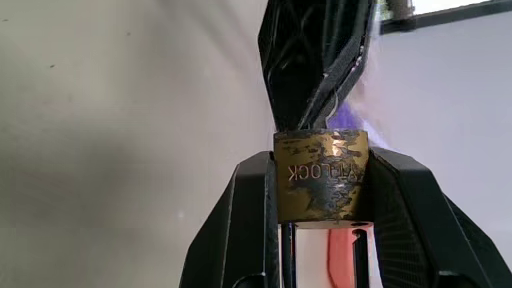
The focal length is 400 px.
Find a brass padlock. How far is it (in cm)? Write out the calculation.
Position in the image: (320, 189)
Edge pixels: (320, 130), (323, 221)
Span in pixels = √((323 − 320)² + (221 − 130)²) = 91 px
True span ≈ 2.1 cm
Depth = focal length × true span ÷ span in pixels = 400 × 2.1 ÷ 91 = 9.2 cm
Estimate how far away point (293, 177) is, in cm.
9.2
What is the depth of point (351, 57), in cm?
10.6
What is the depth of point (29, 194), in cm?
13.8
